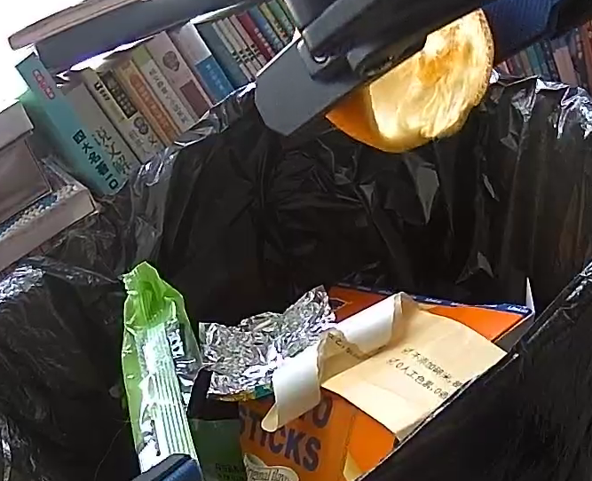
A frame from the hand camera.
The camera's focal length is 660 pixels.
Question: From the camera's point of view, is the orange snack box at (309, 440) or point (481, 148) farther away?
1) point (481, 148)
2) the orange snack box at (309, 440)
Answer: 1)

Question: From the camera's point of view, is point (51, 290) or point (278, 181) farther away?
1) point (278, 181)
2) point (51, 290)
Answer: 1)

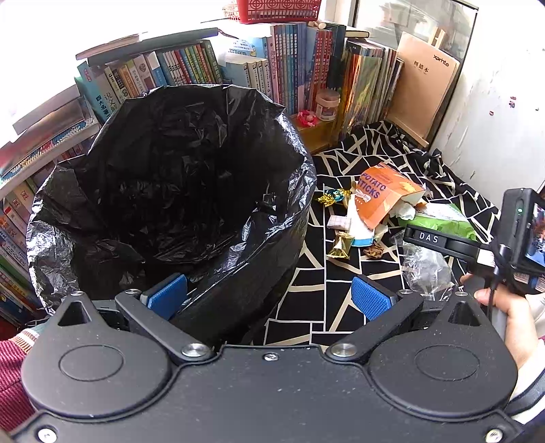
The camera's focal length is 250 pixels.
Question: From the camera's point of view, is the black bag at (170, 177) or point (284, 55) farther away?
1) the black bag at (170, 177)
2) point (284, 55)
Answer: 2)

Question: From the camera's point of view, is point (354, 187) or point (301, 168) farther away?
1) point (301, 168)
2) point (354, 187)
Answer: 2)

